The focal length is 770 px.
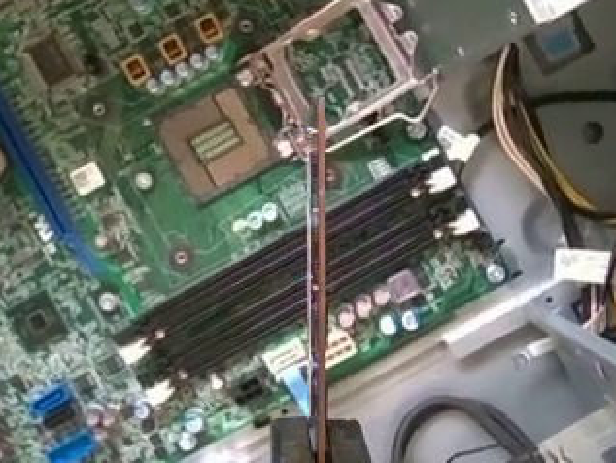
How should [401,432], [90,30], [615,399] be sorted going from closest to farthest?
[615,399]
[90,30]
[401,432]

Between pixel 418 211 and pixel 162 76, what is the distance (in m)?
0.127

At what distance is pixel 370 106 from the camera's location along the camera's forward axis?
1.042 feet

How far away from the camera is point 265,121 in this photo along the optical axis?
0.338m

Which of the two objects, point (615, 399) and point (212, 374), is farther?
point (212, 374)

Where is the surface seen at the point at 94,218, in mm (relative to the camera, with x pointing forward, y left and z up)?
(341, 96, 6)

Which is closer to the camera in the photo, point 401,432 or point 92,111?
point 92,111

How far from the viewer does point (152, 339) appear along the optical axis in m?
0.334

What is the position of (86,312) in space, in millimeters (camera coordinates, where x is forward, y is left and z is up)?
(344, 100, -36)

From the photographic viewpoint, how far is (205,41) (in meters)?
0.334

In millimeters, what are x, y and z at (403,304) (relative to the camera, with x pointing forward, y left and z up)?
(347, -42, -32)

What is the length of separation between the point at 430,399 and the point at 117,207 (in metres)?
0.168

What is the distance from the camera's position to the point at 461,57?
274mm

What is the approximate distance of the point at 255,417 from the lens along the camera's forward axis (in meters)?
0.350

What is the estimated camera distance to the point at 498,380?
1.196ft

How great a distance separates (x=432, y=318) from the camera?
34.9 centimetres

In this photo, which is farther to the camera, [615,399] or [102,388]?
[102,388]

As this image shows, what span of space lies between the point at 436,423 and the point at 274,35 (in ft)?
0.633

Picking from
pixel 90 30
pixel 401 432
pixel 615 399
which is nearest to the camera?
pixel 615 399

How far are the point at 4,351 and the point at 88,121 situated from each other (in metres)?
0.111

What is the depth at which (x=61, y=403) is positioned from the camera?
1.102ft

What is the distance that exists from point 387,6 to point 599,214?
0.128 meters

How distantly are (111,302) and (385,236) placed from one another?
0.411 ft
